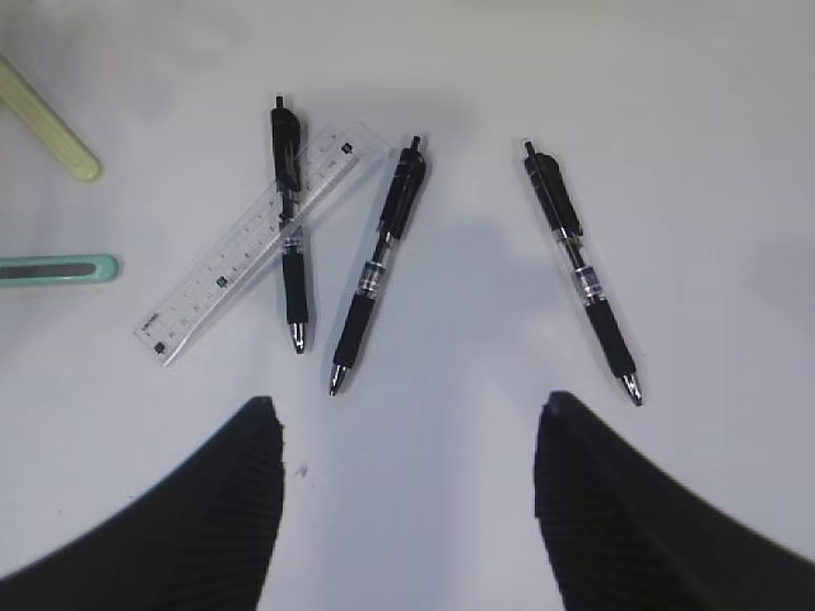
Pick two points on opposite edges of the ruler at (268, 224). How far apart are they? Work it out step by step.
True span ≈ 17.2 cm
Edge pixels: (146, 345), (367, 128)
Apparent span = √((367 - 146)² + (345 - 128)²) = 310 px
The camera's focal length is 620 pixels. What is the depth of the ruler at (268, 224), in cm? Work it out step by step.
Depth = focal length · true span / apparent span = 620 · 17.2 / 310 = 34.4 cm
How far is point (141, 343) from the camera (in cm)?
34.8
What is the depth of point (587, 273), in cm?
31.9
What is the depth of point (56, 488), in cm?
34.0
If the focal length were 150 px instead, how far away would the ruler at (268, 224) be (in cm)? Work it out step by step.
Depth = focal length · true span / apparent span = 150 · 17.2 / 310 = 8.3 cm
